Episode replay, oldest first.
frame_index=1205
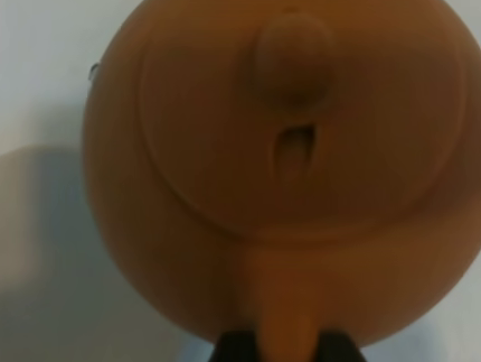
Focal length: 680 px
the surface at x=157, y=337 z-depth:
10 inches
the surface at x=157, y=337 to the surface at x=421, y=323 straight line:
4 inches
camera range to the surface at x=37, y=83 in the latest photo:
11 inches
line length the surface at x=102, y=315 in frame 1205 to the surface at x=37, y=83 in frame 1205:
4 inches
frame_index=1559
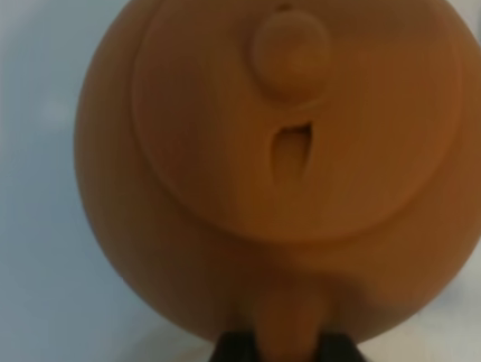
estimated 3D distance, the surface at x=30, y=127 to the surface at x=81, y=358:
3 inches
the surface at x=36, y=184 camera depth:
8 inches
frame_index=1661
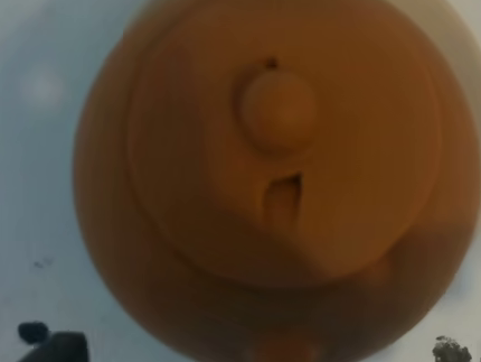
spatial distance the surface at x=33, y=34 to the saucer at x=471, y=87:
5 inches
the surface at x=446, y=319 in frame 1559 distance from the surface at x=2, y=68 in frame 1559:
6 inches
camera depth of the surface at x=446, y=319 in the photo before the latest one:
8 inches
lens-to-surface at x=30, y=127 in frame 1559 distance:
9 inches
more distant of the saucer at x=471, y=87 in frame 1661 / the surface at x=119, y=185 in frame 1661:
the saucer at x=471, y=87 in frame 1661
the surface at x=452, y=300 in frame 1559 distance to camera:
8 inches
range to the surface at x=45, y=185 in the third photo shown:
8 inches
